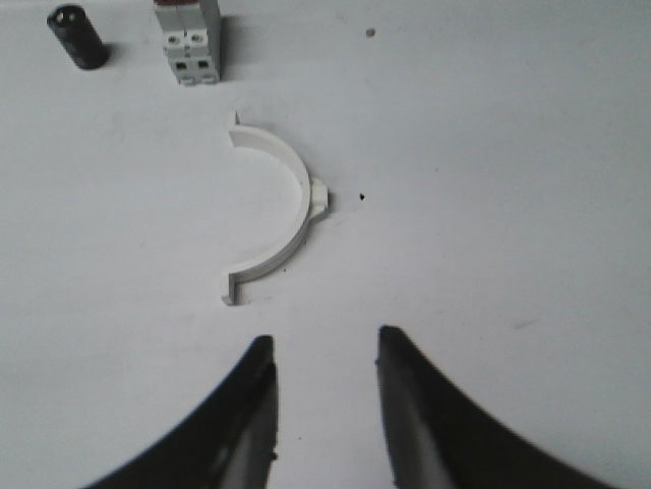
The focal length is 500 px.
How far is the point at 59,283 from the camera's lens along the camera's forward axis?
34.6 cm

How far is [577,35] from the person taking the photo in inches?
16.97

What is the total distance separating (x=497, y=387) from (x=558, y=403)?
3.6 centimetres

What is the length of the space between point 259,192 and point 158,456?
31.2 cm

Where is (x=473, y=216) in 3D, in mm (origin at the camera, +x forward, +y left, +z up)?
(358, -108, 11)

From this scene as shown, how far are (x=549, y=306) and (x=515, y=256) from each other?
39mm

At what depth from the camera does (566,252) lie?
13.53 inches

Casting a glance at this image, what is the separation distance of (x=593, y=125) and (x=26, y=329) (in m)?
0.43

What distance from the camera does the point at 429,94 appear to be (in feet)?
1.34

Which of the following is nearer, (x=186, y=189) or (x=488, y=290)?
(x=488, y=290)

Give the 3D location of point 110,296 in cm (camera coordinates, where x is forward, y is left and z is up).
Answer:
(34.0, 14.3, -4.3)

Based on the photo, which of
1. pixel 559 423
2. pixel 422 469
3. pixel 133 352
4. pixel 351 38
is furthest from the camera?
pixel 351 38

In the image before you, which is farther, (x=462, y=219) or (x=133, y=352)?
(x=462, y=219)

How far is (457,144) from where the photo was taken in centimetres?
38.5

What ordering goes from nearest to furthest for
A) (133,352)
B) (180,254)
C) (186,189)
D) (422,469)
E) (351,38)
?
(422,469), (133,352), (180,254), (186,189), (351,38)

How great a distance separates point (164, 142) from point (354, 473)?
27.4 cm

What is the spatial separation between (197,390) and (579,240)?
27.2 cm

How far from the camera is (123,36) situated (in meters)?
0.45

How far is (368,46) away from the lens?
0.43 m

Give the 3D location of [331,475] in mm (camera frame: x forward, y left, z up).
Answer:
(288, -5, -138)

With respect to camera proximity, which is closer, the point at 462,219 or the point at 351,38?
the point at 462,219

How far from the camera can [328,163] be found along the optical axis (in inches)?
15.05

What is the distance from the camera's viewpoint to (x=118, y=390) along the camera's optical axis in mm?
313
